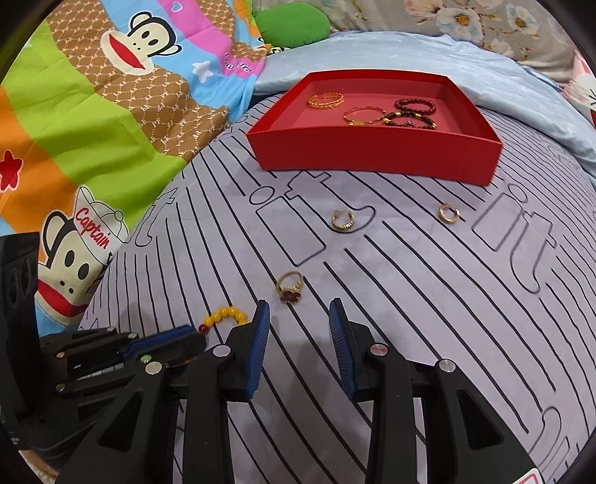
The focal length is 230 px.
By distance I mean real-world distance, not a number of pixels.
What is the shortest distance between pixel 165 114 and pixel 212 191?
22.7 cm

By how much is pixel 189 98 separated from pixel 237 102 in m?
0.102

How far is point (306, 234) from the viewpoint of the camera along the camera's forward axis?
181 mm

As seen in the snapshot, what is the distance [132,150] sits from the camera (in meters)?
0.274

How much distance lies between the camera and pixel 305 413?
10.9 cm

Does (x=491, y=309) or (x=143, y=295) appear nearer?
(x=491, y=309)

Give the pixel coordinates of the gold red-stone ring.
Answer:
(289, 287)

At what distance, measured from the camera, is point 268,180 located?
0.232 metres

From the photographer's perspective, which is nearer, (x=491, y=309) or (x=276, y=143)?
(x=491, y=309)

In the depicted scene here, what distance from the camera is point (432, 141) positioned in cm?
14.8

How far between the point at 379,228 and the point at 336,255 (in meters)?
0.039

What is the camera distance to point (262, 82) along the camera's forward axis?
38.7 centimetres

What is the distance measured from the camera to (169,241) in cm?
22.0

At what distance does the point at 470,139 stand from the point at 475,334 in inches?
5.71

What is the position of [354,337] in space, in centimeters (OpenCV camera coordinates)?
(2.2, 3.4, 8.5)

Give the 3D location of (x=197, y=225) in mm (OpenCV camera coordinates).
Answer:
(-104, -26, 221)

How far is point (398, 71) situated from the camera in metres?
0.262
